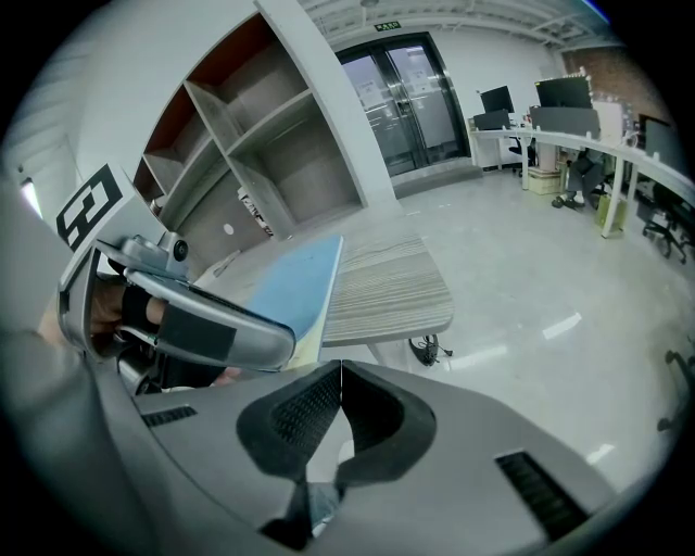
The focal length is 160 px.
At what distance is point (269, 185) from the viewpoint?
0.431m

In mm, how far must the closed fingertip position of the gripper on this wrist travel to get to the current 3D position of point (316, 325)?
46

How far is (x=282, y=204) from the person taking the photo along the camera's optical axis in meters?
0.479

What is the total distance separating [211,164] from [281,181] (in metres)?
0.255

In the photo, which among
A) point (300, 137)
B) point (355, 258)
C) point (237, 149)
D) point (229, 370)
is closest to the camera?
point (229, 370)

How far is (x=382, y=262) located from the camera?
0.176m

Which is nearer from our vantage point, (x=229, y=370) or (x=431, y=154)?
(x=229, y=370)

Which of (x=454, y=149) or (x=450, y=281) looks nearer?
(x=450, y=281)

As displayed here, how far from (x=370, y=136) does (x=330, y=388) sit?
544 millimetres

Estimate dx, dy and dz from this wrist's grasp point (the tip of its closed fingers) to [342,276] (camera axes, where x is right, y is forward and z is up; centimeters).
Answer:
(0.5, 8.3, 5.8)

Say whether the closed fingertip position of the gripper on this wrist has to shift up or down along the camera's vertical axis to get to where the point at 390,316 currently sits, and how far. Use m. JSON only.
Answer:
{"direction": "up", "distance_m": 0.025}

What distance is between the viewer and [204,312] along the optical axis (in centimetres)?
6.3

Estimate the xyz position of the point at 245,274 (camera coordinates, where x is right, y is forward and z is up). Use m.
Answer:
(-0.240, 0.366, 0.016)

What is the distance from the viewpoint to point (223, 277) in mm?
470

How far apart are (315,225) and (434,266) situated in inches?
13.59

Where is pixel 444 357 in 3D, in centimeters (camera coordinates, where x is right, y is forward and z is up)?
(48.0, 66.8, -36.9)

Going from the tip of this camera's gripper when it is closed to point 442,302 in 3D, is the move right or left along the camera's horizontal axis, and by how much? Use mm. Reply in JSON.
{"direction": "right", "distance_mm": 80}

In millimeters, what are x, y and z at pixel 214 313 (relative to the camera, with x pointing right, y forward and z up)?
(-63, 67, -16)

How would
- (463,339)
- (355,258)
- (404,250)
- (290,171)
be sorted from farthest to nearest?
(463,339) > (290,171) > (355,258) > (404,250)

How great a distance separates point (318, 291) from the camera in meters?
0.184

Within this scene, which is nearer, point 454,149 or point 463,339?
point 463,339

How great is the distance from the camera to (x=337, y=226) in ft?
1.102

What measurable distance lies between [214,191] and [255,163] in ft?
0.813

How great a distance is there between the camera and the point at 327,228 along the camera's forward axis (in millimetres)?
352

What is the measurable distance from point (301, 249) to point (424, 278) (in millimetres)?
233

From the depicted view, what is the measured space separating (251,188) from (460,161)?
3463 millimetres

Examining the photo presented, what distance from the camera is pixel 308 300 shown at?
0.180 meters
